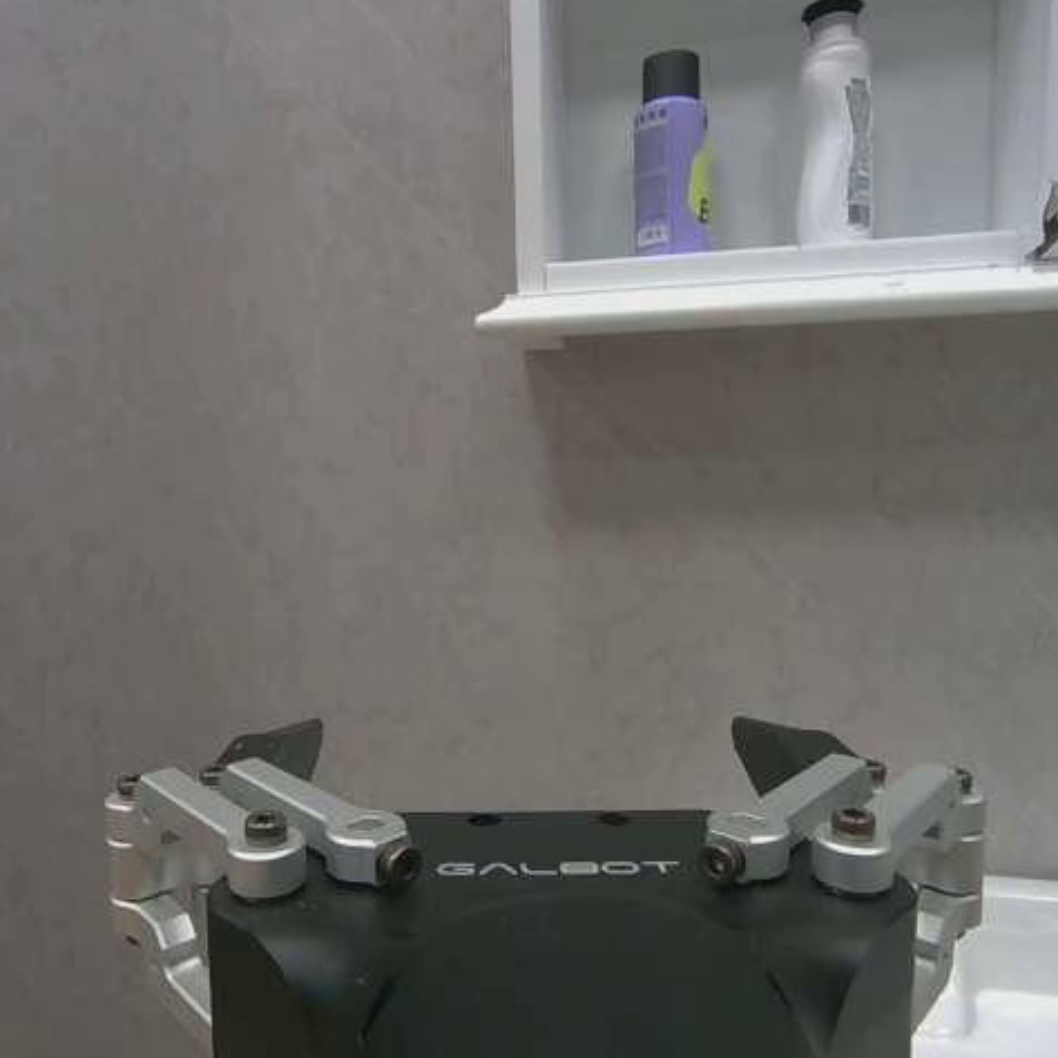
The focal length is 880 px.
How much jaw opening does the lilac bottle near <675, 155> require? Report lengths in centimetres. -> I'd put it at 3.4 centimetres.
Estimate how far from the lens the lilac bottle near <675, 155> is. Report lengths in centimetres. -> Roughly 44.6 centimetres.
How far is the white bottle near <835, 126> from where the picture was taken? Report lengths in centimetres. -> The depth is 43.2 centimetres.
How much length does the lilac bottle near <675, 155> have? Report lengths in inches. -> I'd say 3.9 inches.
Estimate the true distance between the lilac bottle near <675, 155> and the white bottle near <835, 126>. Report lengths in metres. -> Close to 0.079 metres.
